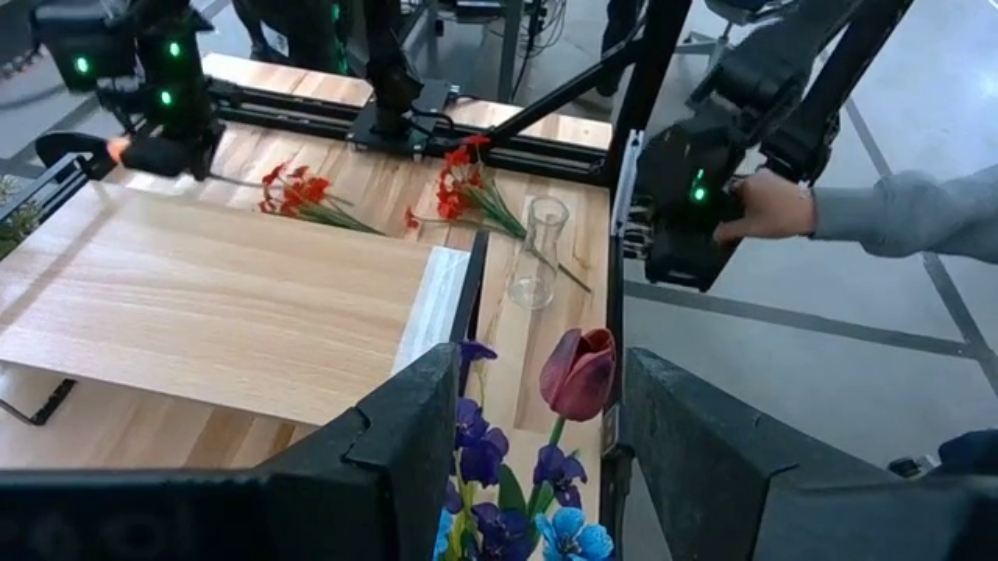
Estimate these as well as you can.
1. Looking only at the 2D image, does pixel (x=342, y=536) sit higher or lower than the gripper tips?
Pixel (x=342, y=536) is lower in the 2D image.
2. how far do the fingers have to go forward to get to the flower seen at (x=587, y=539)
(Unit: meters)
Something like 0.064 m.
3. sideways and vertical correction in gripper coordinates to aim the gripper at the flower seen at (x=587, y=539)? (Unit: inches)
Move 1.0 in to the right and 4.6 in down.
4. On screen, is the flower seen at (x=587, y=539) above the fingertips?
No.
